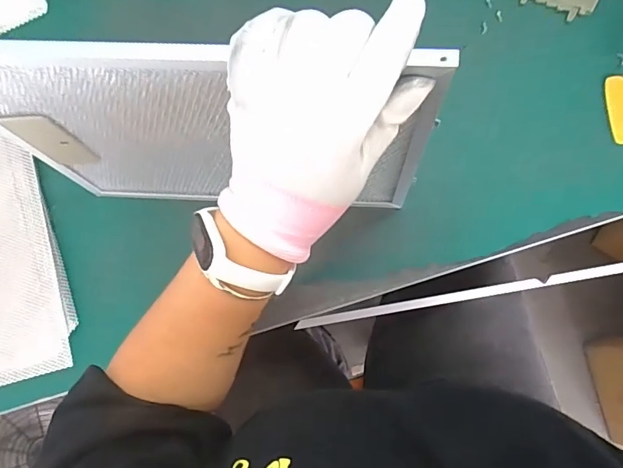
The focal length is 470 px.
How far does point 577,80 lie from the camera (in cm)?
52.0

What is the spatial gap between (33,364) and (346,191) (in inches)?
16.07

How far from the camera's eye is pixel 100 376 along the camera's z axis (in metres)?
0.354

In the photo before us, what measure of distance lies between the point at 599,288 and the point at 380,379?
78.9 centimetres

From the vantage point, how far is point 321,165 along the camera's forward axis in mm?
264

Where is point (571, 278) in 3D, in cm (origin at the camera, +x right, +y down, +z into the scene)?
(33.5, 6.1, 60.6)

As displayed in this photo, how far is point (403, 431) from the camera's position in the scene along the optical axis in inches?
11.23

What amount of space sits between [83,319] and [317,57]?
40.7 centimetres

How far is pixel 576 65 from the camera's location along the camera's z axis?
0.521 metres

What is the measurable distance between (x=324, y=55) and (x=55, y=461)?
0.305m

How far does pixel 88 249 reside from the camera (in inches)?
21.02

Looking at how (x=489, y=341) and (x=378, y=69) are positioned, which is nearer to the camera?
(x=378, y=69)

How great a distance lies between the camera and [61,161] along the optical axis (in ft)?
1.445

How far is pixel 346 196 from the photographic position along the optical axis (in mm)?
281

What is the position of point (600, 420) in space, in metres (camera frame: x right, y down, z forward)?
(0.697, 0.454, 1.097)

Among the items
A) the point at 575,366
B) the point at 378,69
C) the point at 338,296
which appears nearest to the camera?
the point at 378,69

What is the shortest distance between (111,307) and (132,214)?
11.5cm

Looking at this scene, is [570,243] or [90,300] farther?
[570,243]

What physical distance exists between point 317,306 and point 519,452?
265 millimetres

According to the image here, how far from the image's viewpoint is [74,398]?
33.7 cm

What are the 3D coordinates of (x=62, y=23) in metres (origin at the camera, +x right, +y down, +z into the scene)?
(-0.301, -0.249, 0.592)

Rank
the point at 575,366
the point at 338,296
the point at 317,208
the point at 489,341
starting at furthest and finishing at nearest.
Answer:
the point at 575,366
the point at 489,341
the point at 338,296
the point at 317,208

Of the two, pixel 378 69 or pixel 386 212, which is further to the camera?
pixel 386 212
